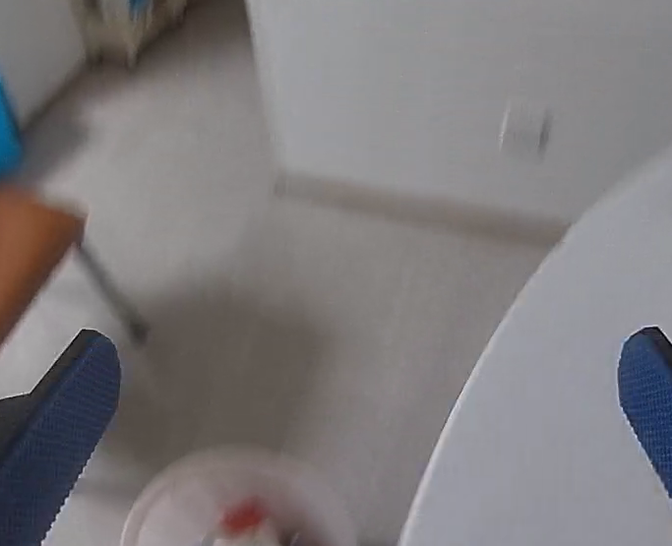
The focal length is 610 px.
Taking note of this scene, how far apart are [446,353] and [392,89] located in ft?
1.960

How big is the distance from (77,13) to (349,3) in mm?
1423

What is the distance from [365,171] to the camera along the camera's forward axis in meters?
1.536

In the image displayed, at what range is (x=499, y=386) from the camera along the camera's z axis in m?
0.467

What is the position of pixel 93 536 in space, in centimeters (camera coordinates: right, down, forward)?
(-50.1, 56.8, 112.1)

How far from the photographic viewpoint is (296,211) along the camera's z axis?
162.6cm

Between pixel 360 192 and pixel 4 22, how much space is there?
53.47 inches

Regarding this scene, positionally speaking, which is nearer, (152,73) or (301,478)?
(301,478)

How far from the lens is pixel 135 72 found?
212.4cm

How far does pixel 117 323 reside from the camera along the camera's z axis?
145.0cm

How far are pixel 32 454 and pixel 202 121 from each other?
1924 millimetres

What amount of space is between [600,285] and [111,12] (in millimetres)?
2105

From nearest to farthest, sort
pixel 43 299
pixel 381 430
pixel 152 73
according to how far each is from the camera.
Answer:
pixel 381 430 < pixel 43 299 < pixel 152 73

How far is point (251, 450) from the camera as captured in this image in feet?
4.036

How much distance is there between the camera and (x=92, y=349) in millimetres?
112

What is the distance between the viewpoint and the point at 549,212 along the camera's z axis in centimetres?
143.0

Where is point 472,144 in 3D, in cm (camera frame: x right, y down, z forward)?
(31.1, -28.9, 133.9)

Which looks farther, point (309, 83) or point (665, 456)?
point (309, 83)

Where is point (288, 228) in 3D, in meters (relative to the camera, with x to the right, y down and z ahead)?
(-0.123, -0.115, 1.591)

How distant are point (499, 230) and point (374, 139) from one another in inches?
15.68

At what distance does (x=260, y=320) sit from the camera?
1.427 metres

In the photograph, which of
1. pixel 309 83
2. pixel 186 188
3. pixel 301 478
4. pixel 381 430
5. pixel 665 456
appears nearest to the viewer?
pixel 665 456

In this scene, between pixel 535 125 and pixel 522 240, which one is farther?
pixel 522 240
